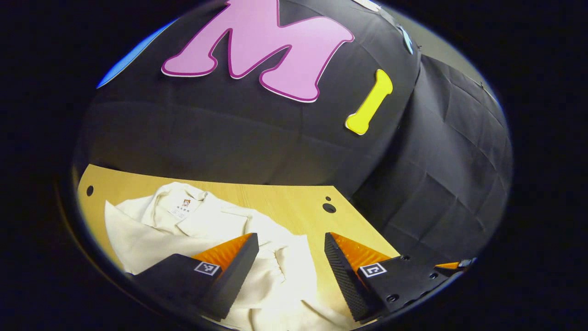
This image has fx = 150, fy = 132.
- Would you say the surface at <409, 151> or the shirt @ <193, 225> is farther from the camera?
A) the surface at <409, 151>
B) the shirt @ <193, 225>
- A) the surface at <409, 151>
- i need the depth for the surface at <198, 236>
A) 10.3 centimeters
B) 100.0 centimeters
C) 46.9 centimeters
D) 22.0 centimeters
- D) 22.0 centimeters
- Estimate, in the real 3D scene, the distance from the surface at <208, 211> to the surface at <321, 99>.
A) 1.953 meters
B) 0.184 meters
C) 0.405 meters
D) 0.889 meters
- C) 0.405 meters
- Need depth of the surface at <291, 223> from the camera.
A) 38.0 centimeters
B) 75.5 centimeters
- A) 38.0 centimeters
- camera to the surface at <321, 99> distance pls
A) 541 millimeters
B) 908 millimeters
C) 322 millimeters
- C) 322 millimeters
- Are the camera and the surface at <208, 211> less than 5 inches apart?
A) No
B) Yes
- A) No
